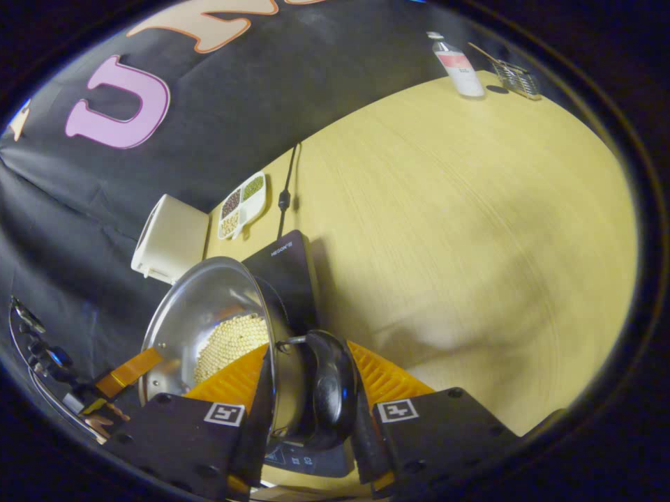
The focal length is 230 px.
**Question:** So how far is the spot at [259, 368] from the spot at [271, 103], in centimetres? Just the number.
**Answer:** 49.6

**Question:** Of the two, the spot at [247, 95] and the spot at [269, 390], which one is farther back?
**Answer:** spot at [247, 95]

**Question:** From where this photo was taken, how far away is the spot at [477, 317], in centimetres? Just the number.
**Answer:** 17.5

